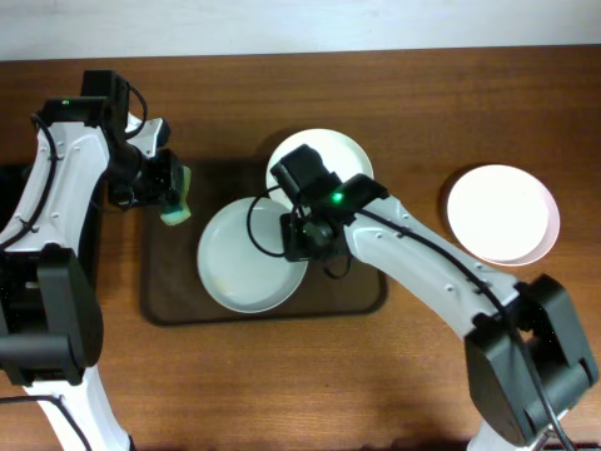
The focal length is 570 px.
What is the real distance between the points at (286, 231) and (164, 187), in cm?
17.5
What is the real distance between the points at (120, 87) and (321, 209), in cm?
32.2
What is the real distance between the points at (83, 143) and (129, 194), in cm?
20.6
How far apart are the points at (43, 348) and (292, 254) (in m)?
0.361
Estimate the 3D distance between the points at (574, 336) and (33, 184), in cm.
50.5
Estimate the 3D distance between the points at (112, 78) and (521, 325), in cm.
55.1
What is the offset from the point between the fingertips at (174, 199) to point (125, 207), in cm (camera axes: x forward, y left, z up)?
-7.2, 5.6, -1.4
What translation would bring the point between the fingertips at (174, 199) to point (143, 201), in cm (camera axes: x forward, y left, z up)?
-8.9, 2.7, -0.6
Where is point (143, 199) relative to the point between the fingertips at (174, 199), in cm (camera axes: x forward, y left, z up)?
-8.9, 2.7, -0.4
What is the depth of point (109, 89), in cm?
71.1
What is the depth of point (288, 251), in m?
0.779
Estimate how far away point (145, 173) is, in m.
0.768
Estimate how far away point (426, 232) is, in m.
0.549
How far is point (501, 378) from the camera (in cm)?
45.0
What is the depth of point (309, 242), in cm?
75.5
